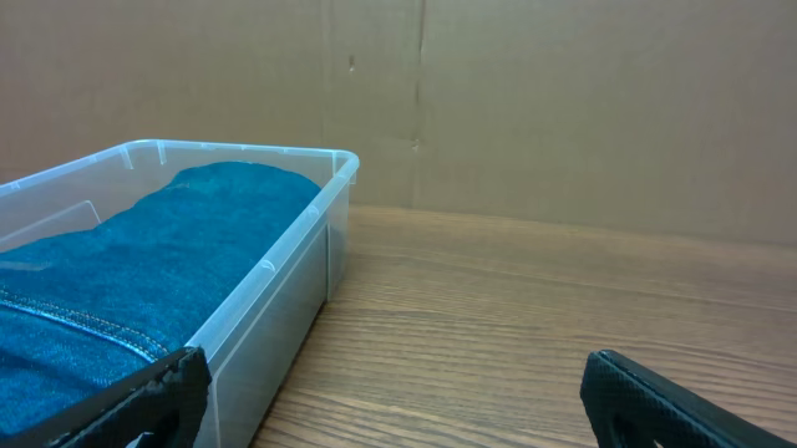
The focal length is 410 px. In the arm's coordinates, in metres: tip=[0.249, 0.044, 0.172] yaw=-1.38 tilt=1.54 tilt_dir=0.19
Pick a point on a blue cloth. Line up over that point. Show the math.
Blue cloth: pixel (115, 288)
Where the gripper would land: below the picture
Error right in the picture ~ -0.160 m
Error up in the picture ~ 0.120 m
Picture right, in the arm's axes = (cos(yaw), sin(yaw)) = (cos(-1.38), sin(-1.38)) = (0.190, -0.982)
Picture up, in the arm's axes = (-sin(yaw), cos(yaw)) = (0.982, 0.190)
Move = error right * picture right + error up * picture up = -0.160 * (0.190, -0.982) + 0.120 * (0.982, 0.190) = (0.087, 0.180) m
Goal = tip + move = (0.249, 0.044) + (0.087, 0.180) = (0.336, 0.224) m
Length of the move = sqrt(0.087**2 + 0.180**2) = 0.200 m
Lined up before moving (within 0.02 m)? 0.200 >= 0.02, so no
